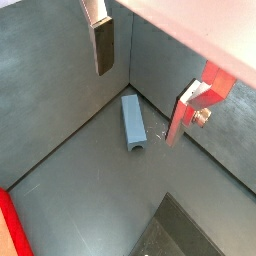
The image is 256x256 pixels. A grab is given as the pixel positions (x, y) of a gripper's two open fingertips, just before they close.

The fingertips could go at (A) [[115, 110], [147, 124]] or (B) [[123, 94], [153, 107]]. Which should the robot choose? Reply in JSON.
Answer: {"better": "A", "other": "slips"}

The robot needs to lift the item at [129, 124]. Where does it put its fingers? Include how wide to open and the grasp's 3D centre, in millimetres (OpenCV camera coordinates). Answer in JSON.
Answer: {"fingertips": [[119, 126], [145, 121]], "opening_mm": 59, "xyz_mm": [17, -9, 352]}

